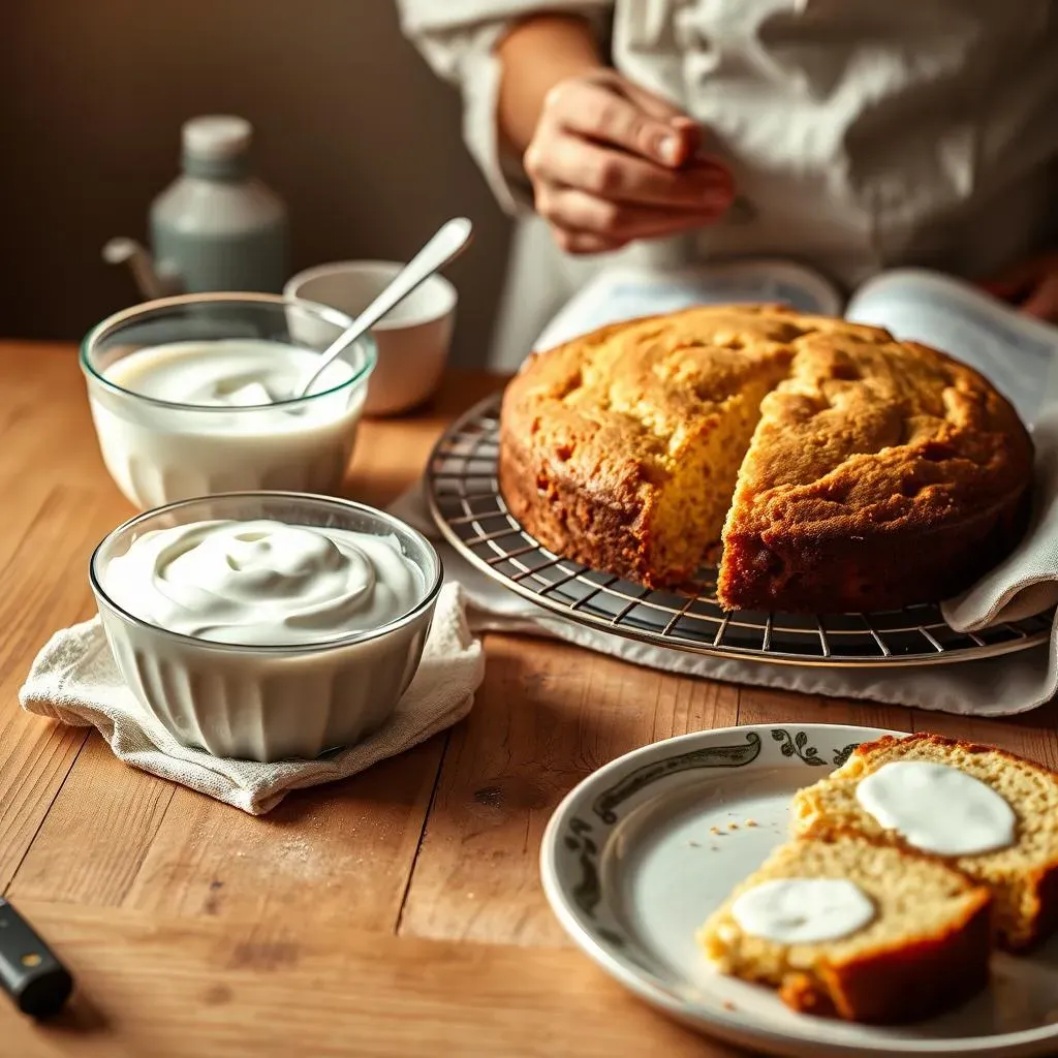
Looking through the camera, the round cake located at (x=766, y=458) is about ninety-one centimetres away.
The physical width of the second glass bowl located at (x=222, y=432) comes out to twelve centimetres.
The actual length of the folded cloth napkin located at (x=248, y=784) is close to seventeen centimetres.
